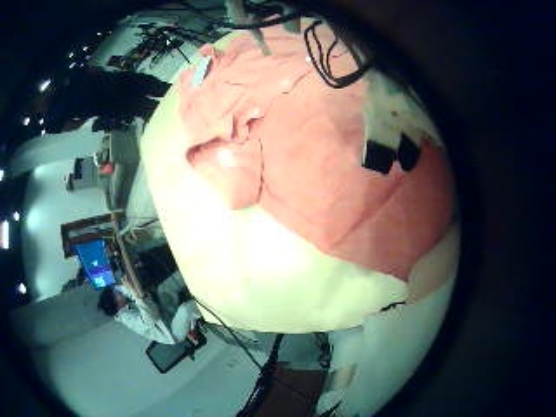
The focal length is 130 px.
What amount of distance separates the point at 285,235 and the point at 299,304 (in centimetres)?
13.3

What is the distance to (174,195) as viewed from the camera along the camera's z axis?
0.335 metres

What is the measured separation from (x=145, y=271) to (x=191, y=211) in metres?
1.977

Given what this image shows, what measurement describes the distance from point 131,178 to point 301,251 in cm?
354.5

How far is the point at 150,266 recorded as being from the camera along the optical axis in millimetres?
1808

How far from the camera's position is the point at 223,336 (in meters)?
1.615

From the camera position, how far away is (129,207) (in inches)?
119.03

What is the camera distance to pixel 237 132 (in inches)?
7.21

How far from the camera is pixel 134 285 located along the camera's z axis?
83.9 cm

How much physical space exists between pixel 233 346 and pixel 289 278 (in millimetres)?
2048

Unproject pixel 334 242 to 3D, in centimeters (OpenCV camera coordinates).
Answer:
(13.3, 1.4, 13.3)

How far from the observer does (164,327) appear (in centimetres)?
98.1

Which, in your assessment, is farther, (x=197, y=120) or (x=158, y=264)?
(x=158, y=264)

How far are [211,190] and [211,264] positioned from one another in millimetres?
174

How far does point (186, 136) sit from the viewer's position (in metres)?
0.262

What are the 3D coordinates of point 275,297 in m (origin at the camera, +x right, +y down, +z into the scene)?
(0.091, 0.128, 0.223)

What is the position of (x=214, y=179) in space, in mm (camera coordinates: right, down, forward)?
(-25, -98, 237)

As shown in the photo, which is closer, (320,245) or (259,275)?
(320,245)

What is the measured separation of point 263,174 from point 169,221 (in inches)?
12.23

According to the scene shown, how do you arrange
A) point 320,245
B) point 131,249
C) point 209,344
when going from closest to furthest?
point 320,245 → point 131,249 → point 209,344

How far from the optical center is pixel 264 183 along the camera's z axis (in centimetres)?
18.3

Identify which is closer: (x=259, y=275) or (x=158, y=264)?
(x=259, y=275)

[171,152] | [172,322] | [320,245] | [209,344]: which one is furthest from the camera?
[209,344]
